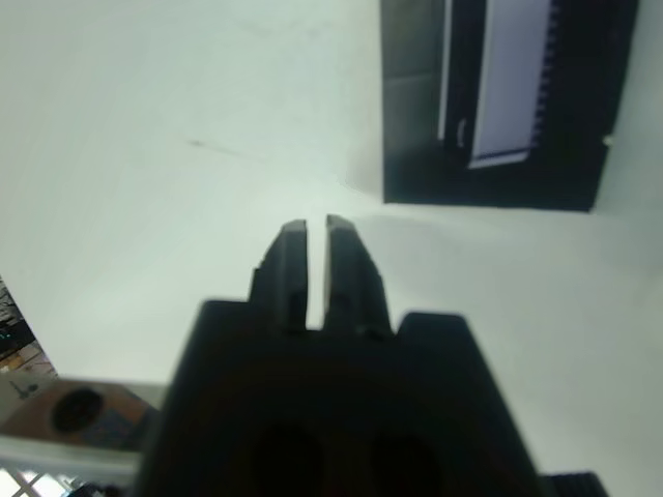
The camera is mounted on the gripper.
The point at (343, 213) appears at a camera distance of 135 mm.
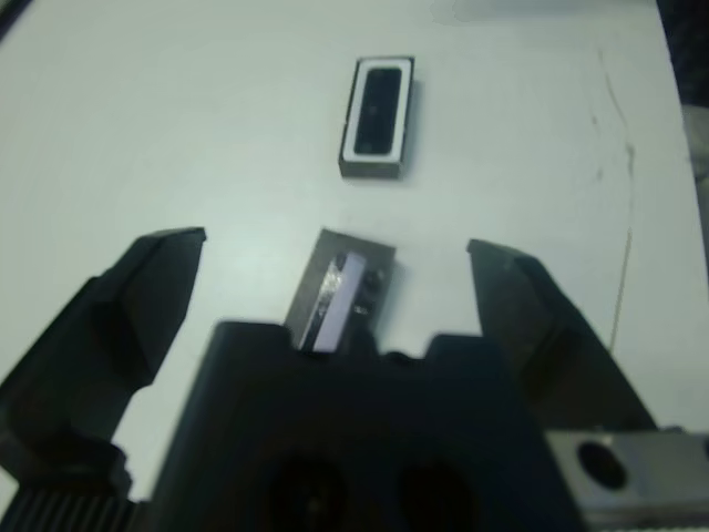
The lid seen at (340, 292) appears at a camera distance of 209 mm.
